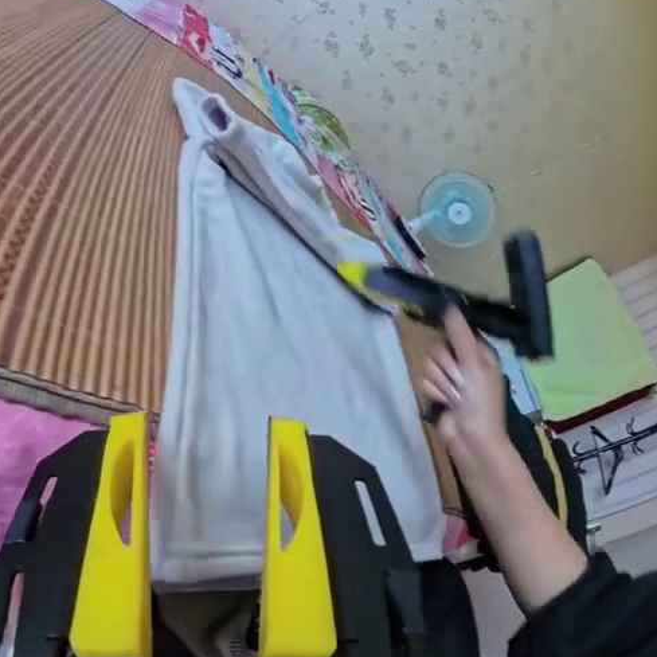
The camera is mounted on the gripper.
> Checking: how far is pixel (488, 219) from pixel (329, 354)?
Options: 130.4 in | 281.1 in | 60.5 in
60.5 in
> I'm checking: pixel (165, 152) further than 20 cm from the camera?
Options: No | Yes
Yes
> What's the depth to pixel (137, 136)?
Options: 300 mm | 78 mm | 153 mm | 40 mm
300 mm
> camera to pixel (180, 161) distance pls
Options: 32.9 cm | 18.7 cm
32.9 cm
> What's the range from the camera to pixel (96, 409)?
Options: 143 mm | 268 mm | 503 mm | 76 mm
143 mm
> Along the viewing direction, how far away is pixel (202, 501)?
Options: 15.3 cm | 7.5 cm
15.3 cm
